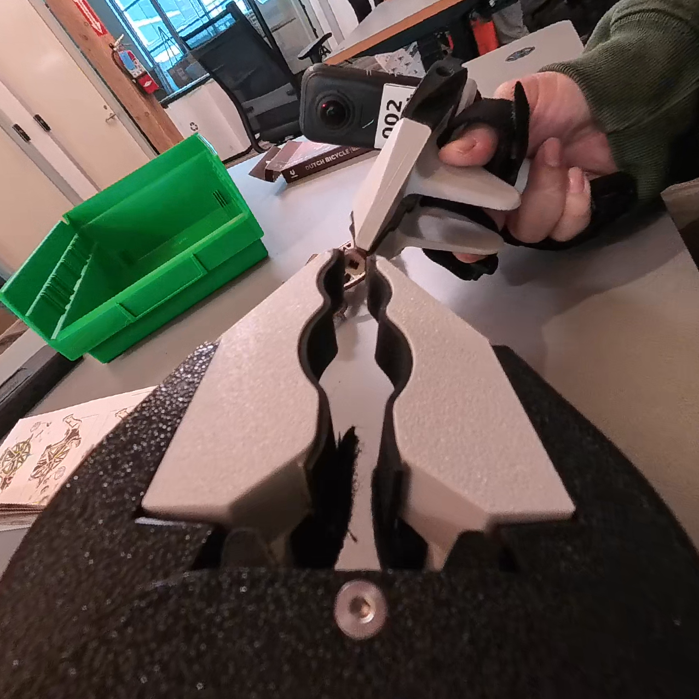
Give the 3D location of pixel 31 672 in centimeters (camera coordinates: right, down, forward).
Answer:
(-3.4, 3.4, 5.3)

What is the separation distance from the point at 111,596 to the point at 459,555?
1.72 inches

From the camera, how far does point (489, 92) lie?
473mm

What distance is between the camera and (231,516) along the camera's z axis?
66 mm

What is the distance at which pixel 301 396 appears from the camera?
3.30 inches

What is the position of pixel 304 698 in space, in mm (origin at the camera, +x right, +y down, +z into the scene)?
(-4, 34, 47)

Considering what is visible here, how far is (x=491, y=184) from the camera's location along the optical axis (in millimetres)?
177

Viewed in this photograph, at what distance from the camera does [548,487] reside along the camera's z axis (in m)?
0.07

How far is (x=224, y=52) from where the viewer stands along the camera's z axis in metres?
1.92

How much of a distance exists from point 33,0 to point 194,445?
596.8cm

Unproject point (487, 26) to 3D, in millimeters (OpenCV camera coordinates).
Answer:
(821, -1932, 2409)

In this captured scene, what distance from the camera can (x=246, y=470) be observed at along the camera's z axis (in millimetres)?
71

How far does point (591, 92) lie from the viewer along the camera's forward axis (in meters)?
0.19

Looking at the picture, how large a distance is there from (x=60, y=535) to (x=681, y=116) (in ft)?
0.89

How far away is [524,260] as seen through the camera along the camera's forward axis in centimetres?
25.0
